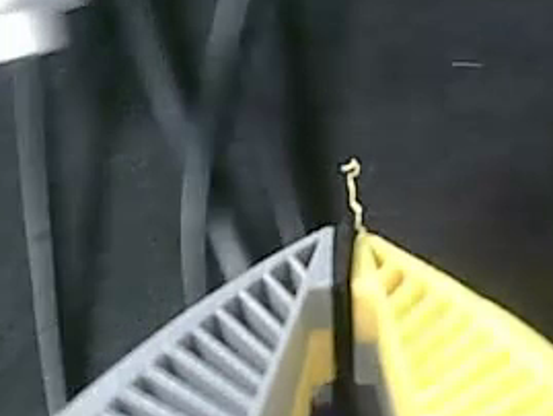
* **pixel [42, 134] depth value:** 18.0 centimeters.
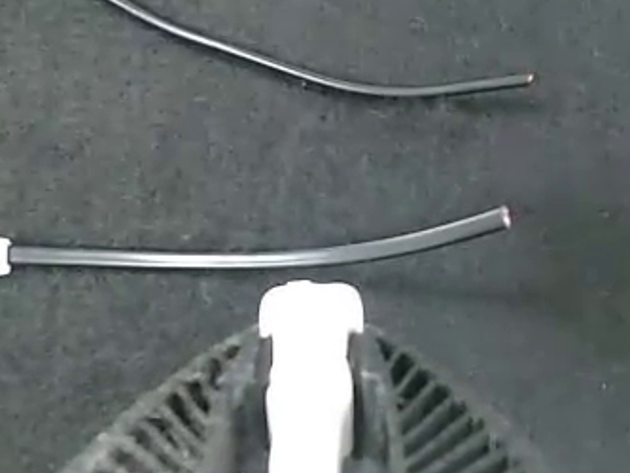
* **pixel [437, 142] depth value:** 21.8 centimeters.
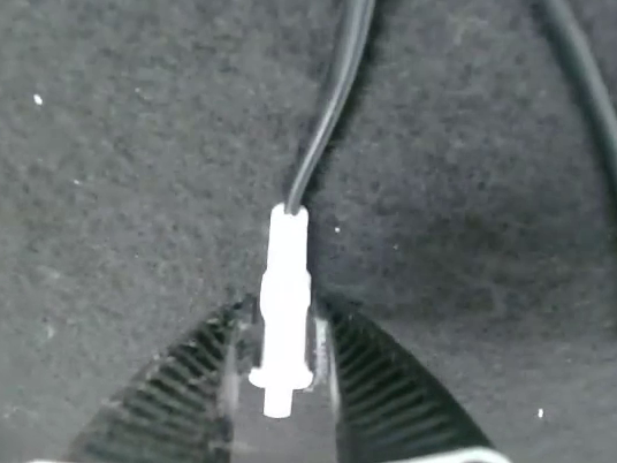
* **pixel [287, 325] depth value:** 11.3 centimeters.
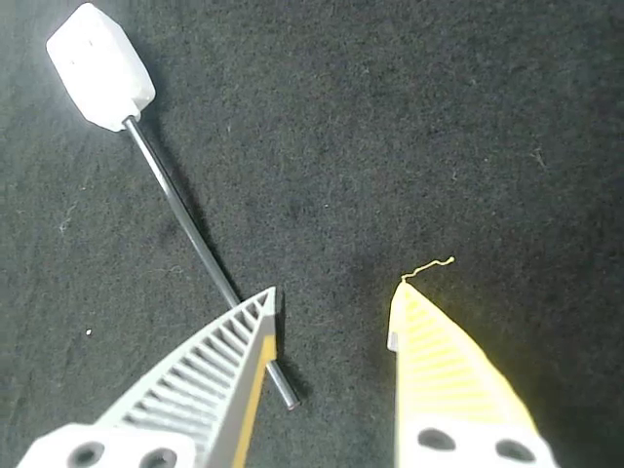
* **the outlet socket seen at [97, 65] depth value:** 18.4 centimeters.
